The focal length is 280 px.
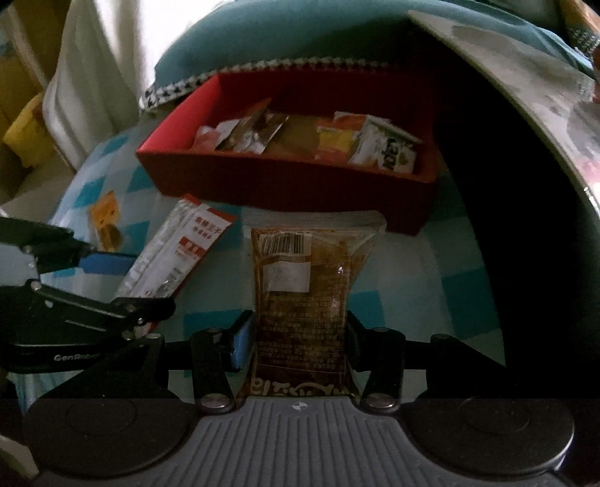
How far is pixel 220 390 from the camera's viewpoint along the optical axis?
6.1 centimetres

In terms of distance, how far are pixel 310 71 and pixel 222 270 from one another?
257mm

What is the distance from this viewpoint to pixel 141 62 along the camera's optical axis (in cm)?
26.5

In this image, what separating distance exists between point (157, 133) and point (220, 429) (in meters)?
0.303

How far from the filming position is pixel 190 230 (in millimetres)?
204

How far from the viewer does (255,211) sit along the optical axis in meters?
0.266

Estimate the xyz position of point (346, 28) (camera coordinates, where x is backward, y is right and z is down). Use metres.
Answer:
(-0.276, 0.061, -0.294)

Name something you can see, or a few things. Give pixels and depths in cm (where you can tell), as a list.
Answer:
- red box [285,184]: 22.5 cm
- brown clear-wrapped snack pack [304,292]

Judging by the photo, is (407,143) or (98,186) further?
(98,186)

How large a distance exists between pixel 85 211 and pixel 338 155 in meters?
0.341

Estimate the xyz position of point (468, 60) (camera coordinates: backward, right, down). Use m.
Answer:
(-0.150, 0.133, -0.152)

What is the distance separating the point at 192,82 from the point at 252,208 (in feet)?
0.791

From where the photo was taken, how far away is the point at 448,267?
0.215 meters

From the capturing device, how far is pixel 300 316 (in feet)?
0.432

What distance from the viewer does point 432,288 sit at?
209 millimetres

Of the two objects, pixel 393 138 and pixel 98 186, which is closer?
pixel 393 138

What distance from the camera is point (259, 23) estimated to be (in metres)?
0.276

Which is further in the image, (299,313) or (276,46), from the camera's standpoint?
(276,46)
